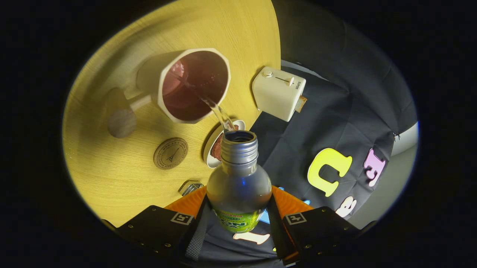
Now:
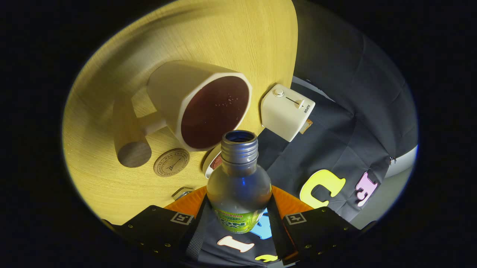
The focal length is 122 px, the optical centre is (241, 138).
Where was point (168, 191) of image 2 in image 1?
[172, 185]
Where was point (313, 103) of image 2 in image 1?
[303, 80]
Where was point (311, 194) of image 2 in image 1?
[319, 175]
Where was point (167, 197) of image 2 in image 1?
[173, 193]
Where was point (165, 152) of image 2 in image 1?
[162, 142]
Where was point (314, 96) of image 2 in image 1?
[305, 75]
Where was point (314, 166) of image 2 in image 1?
[318, 145]
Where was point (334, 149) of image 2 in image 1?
[335, 127]
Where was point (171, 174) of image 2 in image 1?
[172, 166]
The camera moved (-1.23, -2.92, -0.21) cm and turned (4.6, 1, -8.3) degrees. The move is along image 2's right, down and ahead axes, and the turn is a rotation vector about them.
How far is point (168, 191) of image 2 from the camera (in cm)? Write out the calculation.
Match in image 1: (172, 185)
Lens distortion: too large to triangulate
Estimated depth: about 29.6 cm
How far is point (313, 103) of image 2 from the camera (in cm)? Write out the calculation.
Match in image 1: (303, 80)
Lens distortion: too large to triangulate
Estimated depth: about 34.9 cm
